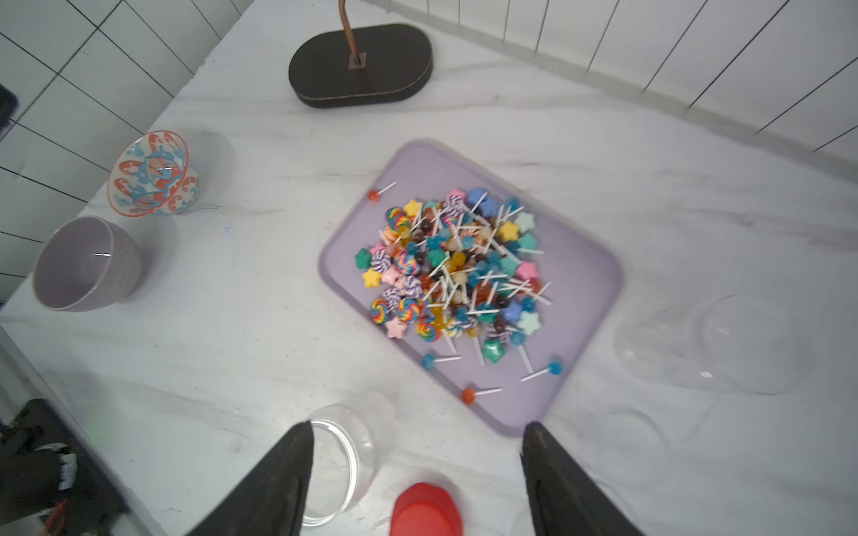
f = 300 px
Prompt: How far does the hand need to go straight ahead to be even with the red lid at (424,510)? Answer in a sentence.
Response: Along the gripper's pointing direction, the red lid at (424,510) lies ahead of the fingertips by 9.3 cm.

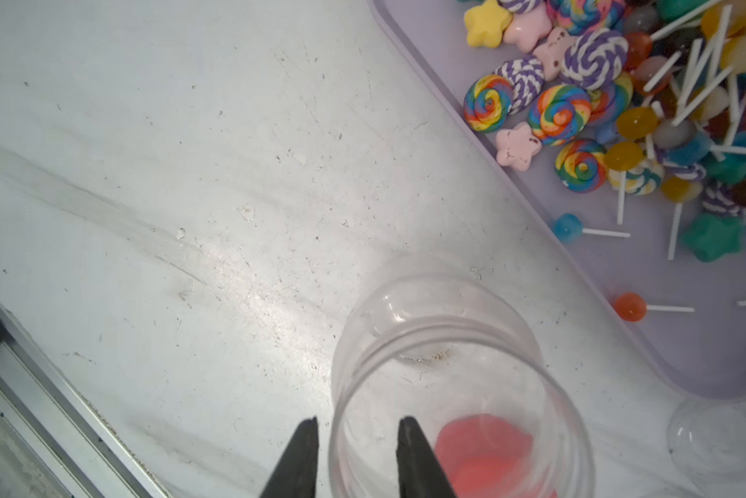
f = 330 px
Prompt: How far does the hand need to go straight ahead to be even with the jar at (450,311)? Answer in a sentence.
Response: Along the gripper's pointing direction, the jar at (450,311) lies ahead of the fingertips by 10.1 cm.

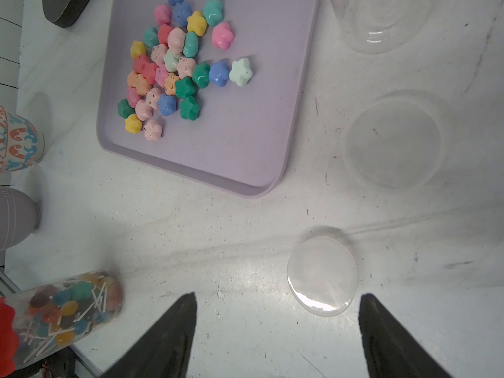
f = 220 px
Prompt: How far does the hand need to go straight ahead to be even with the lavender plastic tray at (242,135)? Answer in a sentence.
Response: Along the gripper's pointing direction, the lavender plastic tray at (242,135) lies ahead of the fingertips by 15.5 cm.

